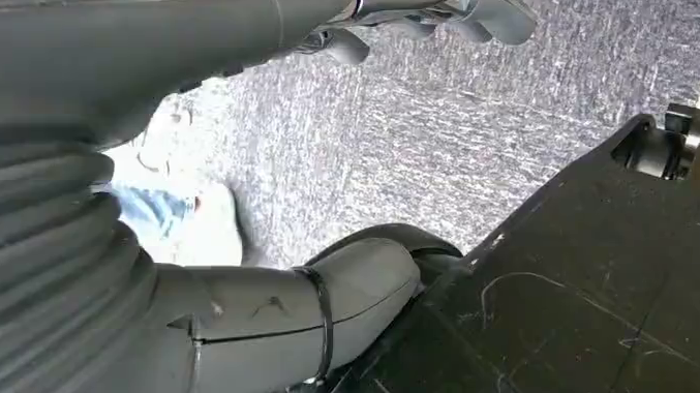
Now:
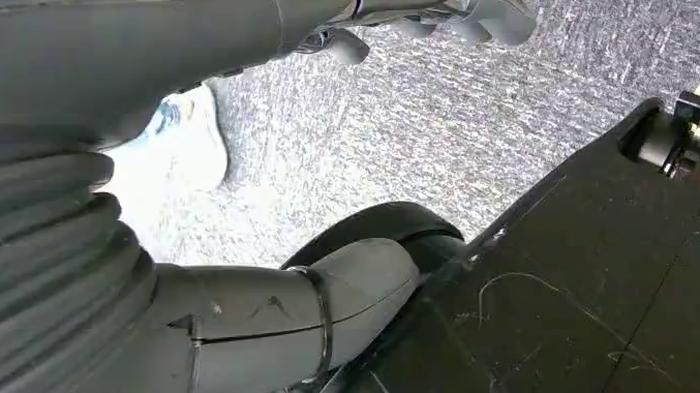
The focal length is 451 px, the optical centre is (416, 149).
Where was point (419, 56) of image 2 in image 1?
[417, 115]
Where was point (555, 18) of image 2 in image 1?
[545, 67]
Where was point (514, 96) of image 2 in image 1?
[513, 145]
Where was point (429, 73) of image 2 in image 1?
[428, 131]
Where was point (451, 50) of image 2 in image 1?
[448, 106]
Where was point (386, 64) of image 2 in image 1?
[386, 126]
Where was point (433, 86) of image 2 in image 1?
[433, 143]
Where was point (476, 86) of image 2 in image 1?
[475, 139]
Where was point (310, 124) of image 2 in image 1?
[315, 191]
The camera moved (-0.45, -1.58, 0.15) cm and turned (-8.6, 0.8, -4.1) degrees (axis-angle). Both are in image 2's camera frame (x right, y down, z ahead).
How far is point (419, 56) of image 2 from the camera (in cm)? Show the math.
Match in image 1: (417, 115)
Lens distortion: small
With the camera's turn undone = (417, 115) rotated by (8.6, -0.8, 4.1) degrees = (416, 46)
Shift in y = 46 - 56 = -10 px
Pixels from centre = 46 - 149 = -103 px
Depth = (focal length * move down - pixels from centre * move ahead) / shift = (451 * (-1.58) - (-103) * 0.15) / (-10) = (-712.58 - (-15.45)) / (-10) = -697.13 / (-10) = 69.7 cm
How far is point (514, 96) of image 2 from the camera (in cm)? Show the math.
Match in image 1: (513, 145)
Lens distortion: small
With the camera's turn undone = (513, 145) rotated by (8.6, -0.8, 4.1) degrees = (510, 84)
Shift in y = 84 - 96 = -12 px
Pixels from centre = 84 - 149 = -65 px
Depth = (focal length * move down - pixels from centre * move ahead) / shift = (451 * (-1.58) - (-65) * 0.15) / (-12) = (-712.58 - (-9.75)) / (-12) = -702.83 / (-12) = 58.6 cm
